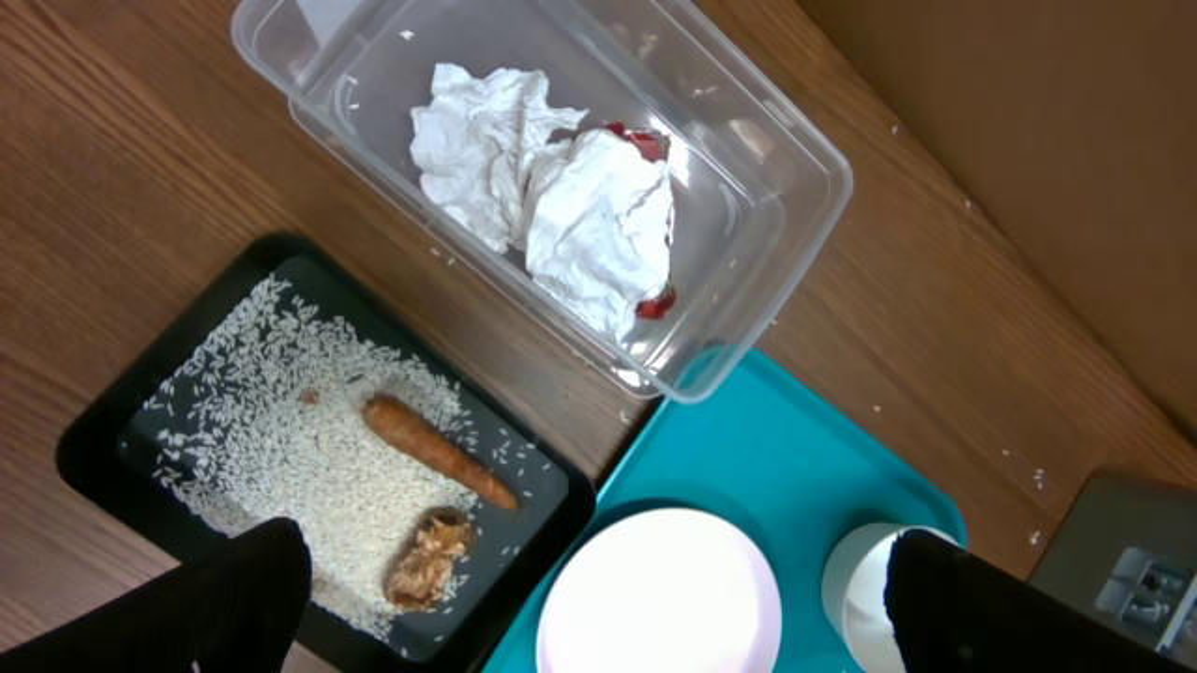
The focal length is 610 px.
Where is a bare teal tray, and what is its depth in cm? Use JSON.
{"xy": [758, 457], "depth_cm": 47.4}
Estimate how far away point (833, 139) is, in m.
0.489
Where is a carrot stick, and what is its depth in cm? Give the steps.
Location: (397, 423)
Edges: (367, 402), (511, 509)
Apparent size = √((511 − 367)² + (509 − 402)²) = 179 px
Real size ≈ 12.0 cm
Distance = focal length × real size ÷ apparent size = 610 × 12.0 ÷ 179 = 40.9 cm
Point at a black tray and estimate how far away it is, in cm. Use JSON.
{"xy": [109, 449], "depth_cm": 36.3}
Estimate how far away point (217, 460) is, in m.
0.380
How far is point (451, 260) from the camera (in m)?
0.415
